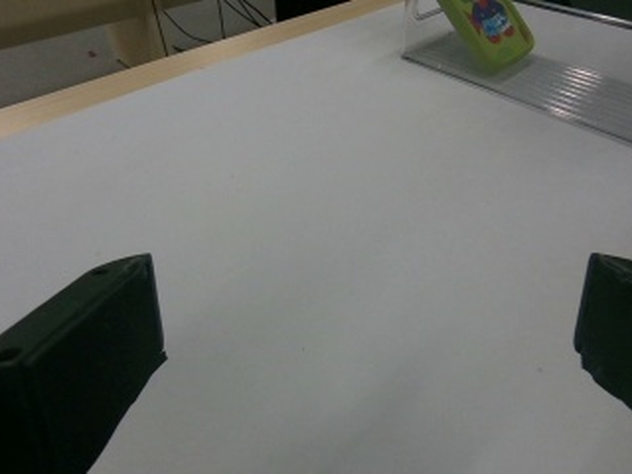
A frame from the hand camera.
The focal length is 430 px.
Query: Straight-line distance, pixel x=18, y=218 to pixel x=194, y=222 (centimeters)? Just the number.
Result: 9.9
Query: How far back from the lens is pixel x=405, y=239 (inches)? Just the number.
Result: 9.3
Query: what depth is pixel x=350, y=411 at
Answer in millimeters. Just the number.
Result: 168
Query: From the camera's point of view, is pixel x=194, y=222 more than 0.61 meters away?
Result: no
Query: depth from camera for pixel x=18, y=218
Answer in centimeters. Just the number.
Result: 24.8
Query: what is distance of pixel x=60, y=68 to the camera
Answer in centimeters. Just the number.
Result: 184.0
